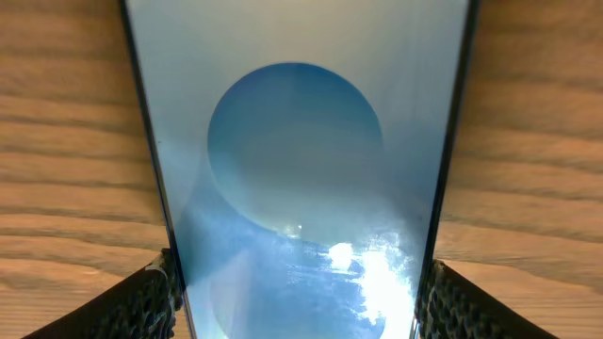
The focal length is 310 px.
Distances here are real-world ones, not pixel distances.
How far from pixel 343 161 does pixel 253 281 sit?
0.049 metres

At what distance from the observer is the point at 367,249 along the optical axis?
0.090m

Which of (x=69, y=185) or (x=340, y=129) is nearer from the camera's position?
(x=340, y=129)

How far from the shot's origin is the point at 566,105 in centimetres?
8.0

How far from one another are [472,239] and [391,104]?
0.193ft

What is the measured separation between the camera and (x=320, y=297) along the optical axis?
9.7 cm

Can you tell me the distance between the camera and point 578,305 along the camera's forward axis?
0.113m

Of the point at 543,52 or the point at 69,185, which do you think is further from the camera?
the point at 69,185

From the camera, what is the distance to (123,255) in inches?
4.29

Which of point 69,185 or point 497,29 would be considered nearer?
point 497,29

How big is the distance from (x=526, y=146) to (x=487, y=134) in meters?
0.012

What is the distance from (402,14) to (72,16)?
79 millimetres

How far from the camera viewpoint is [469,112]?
8.2 centimetres

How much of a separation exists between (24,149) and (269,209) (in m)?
0.077

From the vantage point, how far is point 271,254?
9.2 cm

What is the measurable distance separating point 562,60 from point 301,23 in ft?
0.215

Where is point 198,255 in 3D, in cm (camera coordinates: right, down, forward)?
(-3.3, 2.7, 9.5)

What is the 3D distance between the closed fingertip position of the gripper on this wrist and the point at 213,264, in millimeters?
28

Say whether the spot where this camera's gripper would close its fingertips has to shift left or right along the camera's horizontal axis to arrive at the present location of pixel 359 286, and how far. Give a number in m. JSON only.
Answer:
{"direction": "right", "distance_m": 0.018}

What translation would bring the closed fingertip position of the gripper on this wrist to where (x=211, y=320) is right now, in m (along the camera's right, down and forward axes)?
(-0.031, 0.018, 0.010)

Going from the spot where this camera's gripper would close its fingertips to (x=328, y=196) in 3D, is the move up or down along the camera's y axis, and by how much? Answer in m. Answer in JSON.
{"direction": "up", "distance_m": 0.027}

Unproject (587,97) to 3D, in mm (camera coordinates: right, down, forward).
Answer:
(74, -19, 79)

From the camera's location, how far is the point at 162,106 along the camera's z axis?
3.06 inches

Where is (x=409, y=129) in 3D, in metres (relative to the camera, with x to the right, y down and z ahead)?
(0.026, -0.010, 0.076)

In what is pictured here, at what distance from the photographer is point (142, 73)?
0.247ft
